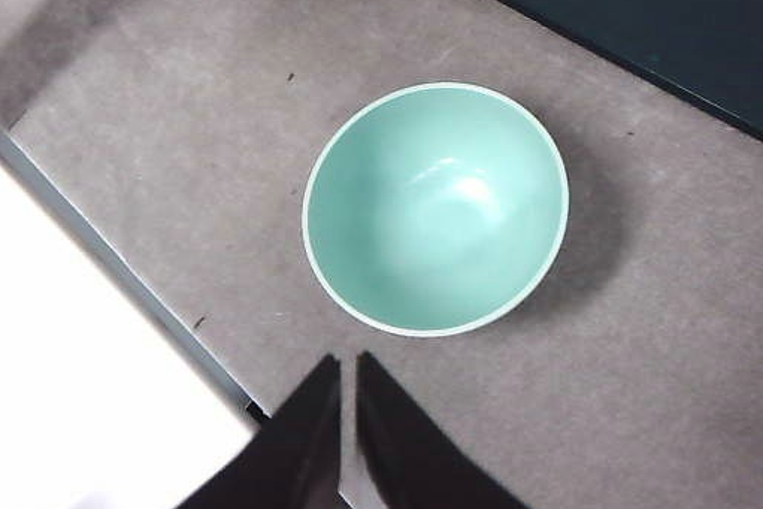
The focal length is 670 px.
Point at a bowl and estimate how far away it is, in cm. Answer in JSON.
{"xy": [438, 193], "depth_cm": 35.4}
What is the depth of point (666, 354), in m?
0.297
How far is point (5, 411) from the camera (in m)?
0.402
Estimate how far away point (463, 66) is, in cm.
37.9
